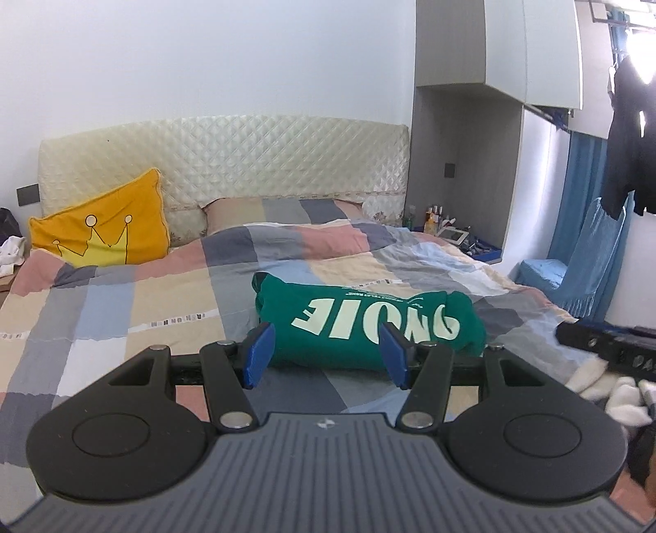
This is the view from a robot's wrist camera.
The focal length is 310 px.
A string stretched from the spot at (133, 303) to the spot at (401, 204) would measure 135.5 centimeters.
Seen from the camera, the spot at (133, 208) lies at a depth of 95.8 centimeters.
Relative to the camera, the spot at (305, 382) sits at a depth of 53.5 centimeters.
Looking at the spot at (401, 204) and the spot at (112, 231), the camera sits closer to the spot at (112, 231).
Comparing the spot at (133, 303) and the spot at (412, 66), the more distant object is the spot at (412, 66).
The spot at (520, 162) appears at a camera distance of 132.5 centimeters.
A string stretched from the spot at (412, 66) to the spot at (520, 162) would measure 77.5 centimeters.
